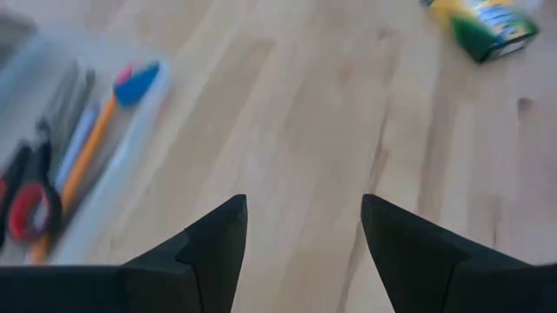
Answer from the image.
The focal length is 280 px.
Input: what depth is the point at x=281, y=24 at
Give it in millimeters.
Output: That's 333 mm.
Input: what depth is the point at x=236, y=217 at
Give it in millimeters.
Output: That's 87 mm.
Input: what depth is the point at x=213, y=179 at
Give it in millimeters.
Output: That's 253 mm.
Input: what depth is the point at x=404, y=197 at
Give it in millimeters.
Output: That's 259 mm.
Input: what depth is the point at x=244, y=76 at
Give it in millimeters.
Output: That's 300 mm.
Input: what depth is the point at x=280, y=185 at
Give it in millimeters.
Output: That's 256 mm.
